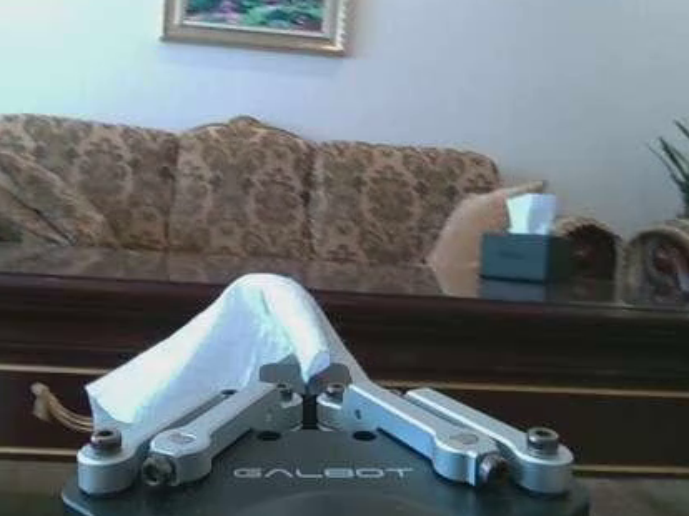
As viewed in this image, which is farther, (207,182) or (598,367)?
(207,182)

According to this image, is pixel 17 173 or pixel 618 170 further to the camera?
pixel 618 170

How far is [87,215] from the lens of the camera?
1.94 metres

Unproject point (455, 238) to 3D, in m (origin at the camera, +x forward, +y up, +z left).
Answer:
(2.377, 0.071, -0.387)

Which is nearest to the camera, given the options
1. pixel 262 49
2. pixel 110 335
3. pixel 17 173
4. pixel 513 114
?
pixel 110 335

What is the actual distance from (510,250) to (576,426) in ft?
1.34

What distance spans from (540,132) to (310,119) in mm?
1023

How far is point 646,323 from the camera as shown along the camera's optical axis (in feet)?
2.58

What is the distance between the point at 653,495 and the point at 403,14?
207.0 cm

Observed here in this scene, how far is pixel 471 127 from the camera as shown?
9.555 feet

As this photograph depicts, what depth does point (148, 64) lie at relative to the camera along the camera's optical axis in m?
2.63

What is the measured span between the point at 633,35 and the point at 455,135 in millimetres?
951

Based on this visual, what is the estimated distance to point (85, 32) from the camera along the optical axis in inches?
101.32

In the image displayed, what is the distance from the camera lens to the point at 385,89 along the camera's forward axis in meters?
2.84

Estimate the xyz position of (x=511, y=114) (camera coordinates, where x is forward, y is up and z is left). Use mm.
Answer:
(2942, 639, -731)

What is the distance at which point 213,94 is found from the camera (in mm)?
2698

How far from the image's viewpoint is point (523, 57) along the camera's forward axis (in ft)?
9.66

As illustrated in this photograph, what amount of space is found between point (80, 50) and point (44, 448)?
2306 mm

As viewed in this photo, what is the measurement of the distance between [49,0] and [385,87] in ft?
4.83

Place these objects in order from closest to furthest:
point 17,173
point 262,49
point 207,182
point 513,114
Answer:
point 17,173 < point 207,182 < point 262,49 < point 513,114

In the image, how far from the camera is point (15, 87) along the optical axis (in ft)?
8.29

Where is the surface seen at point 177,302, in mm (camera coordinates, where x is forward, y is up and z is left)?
(680, -47, 178)

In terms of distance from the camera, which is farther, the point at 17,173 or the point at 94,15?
the point at 94,15
